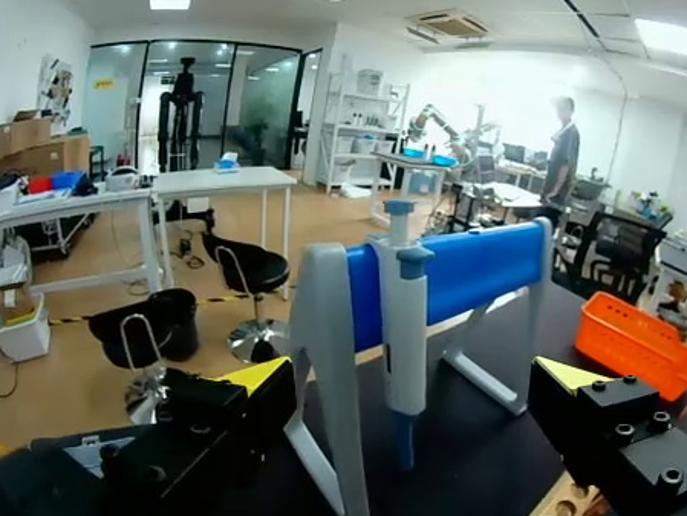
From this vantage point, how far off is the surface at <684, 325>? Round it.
126 cm.

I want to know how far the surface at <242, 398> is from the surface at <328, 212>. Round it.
374 cm.

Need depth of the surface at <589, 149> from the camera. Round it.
391 cm.

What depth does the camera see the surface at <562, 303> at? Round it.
67 cm.

